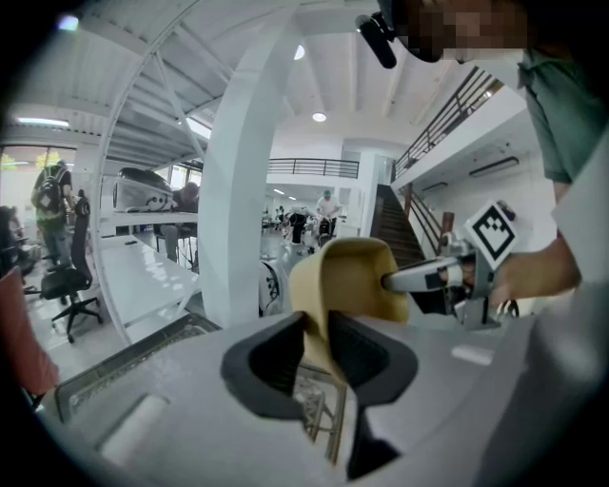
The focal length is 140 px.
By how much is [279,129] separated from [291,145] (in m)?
0.96

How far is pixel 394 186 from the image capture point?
4841mm

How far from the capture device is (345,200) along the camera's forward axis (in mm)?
5391

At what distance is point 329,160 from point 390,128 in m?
2.87

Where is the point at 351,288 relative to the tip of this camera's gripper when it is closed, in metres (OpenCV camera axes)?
(0.040, 0.000, 0.050)

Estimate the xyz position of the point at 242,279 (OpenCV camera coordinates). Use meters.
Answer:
(-0.333, 0.178, 0.652)

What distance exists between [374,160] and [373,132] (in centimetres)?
393.0

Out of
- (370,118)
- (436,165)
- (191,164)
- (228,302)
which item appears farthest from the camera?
(370,118)

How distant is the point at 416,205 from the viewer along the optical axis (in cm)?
327.4

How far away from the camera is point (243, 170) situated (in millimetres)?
534

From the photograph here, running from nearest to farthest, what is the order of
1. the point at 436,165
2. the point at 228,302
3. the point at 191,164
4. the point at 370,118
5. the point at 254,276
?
1. the point at 228,302
2. the point at 254,276
3. the point at 436,165
4. the point at 191,164
5. the point at 370,118

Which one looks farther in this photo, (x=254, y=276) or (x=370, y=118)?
(x=370, y=118)

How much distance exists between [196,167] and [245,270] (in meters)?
5.61

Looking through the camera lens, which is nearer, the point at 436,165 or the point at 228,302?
the point at 228,302

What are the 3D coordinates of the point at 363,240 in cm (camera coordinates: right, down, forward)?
(5.6, -0.3, 14.6)

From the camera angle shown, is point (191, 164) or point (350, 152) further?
point (350, 152)

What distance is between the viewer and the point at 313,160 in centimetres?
521.5

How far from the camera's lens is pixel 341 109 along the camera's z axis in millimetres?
4497

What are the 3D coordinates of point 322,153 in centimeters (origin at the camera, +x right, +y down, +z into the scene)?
(45.8, -355.7, 519.3)

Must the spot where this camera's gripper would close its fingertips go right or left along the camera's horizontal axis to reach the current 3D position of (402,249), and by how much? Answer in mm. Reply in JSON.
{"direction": "right", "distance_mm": 1804}

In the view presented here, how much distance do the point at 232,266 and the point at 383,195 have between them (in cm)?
507.8

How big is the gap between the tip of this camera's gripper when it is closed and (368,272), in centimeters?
10.6

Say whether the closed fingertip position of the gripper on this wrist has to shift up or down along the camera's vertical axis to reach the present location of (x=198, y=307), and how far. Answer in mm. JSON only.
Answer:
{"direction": "down", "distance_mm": 390}

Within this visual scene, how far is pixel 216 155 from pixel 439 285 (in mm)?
799

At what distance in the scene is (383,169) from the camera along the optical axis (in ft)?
17.07

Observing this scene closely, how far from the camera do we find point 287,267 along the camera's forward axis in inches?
80.82

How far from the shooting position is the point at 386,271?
19.4 cm
